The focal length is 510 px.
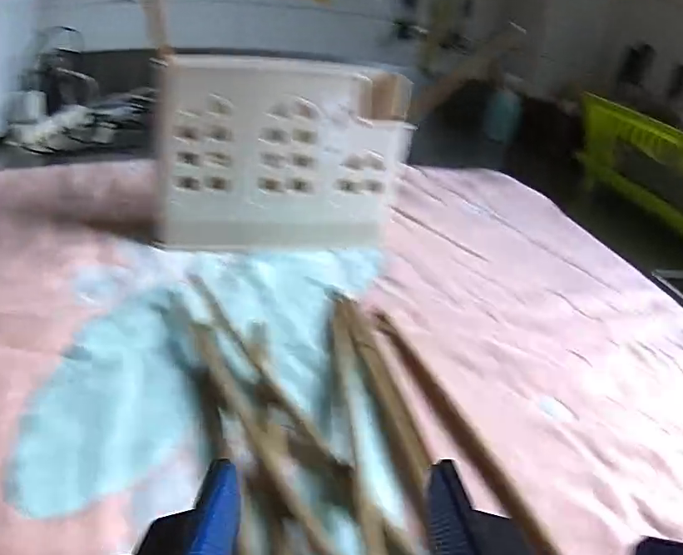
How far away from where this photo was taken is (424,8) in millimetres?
1112

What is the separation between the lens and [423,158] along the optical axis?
32.15 inches

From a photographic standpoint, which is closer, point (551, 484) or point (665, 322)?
point (551, 484)

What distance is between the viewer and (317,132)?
370mm

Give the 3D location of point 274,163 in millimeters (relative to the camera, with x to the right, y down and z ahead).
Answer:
(-49, -85, 373)

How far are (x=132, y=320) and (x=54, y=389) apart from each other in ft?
0.238

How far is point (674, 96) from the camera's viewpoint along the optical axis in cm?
94.7

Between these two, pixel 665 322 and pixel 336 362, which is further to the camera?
pixel 665 322

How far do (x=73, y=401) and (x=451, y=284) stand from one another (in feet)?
0.932

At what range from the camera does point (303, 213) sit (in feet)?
1.307

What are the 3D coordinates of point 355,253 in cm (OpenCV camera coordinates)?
(1.2, -2.0, 42.1)

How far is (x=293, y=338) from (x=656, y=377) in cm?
26.9

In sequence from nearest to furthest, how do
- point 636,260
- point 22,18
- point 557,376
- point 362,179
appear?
point 557,376 < point 362,179 < point 636,260 < point 22,18

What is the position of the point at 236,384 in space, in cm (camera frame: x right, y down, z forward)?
(-5.5, 5.5, 25.9)

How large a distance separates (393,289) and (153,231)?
7.93 inches

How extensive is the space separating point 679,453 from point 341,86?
337 mm

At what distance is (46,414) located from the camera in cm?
21.5

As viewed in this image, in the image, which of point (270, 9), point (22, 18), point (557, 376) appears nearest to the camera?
point (557, 376)

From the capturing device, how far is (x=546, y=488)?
22.5cm

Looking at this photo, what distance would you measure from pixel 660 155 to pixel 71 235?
2.686 feet

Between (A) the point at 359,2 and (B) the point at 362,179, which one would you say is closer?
(B) the point at 362,179

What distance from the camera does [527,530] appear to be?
0.199 m

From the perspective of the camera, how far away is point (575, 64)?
112.4 centimetres
